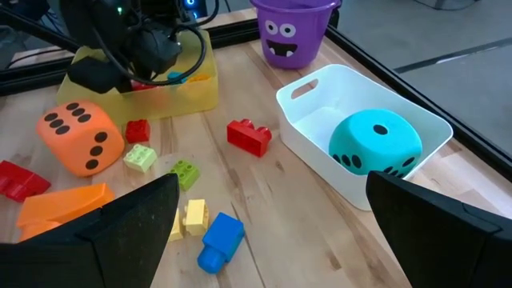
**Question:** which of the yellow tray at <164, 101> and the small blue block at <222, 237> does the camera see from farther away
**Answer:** yellow tray

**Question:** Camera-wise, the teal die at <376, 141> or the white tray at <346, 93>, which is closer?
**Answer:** teal die

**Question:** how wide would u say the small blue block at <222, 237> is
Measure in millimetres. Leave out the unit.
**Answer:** 37

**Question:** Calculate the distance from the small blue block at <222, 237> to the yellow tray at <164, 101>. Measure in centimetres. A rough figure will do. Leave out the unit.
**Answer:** 25

